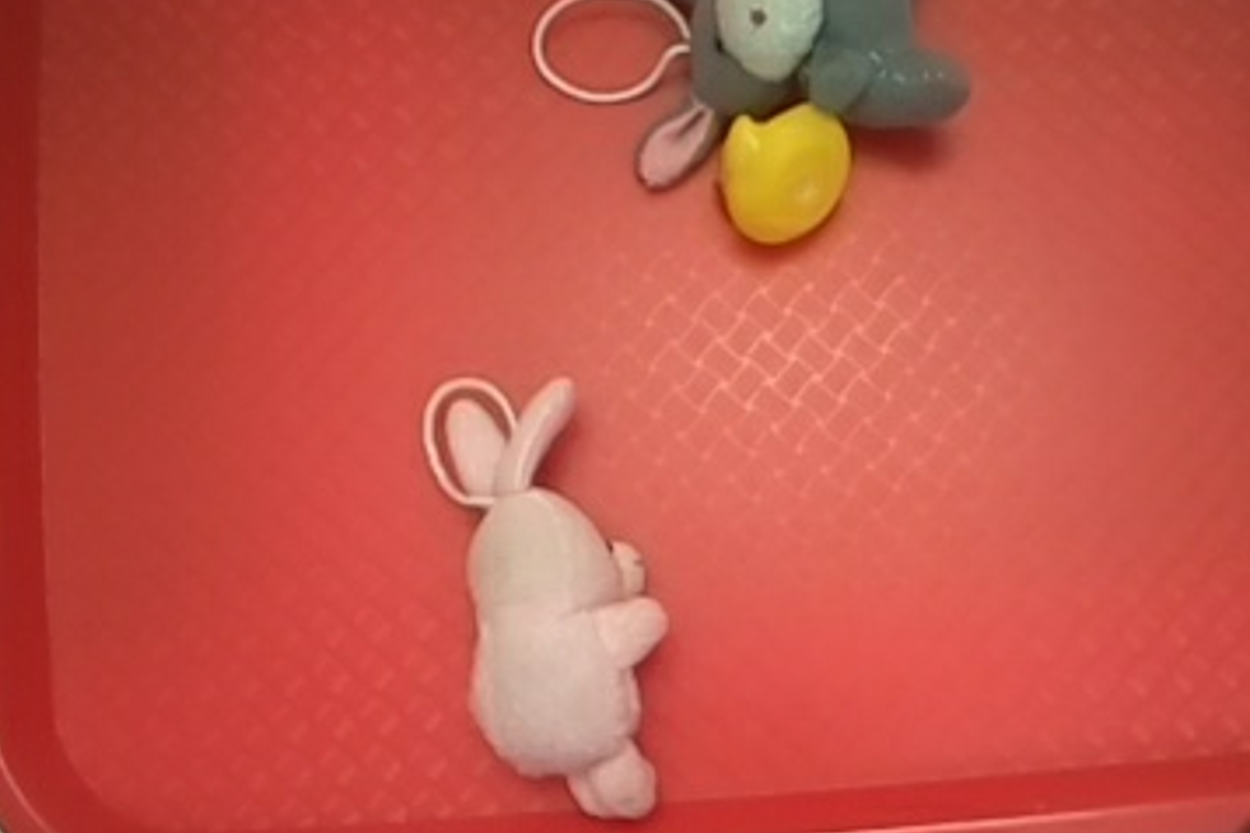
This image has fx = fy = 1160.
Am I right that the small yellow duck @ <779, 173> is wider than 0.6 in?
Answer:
yes
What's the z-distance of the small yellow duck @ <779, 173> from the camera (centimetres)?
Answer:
28.1 cm
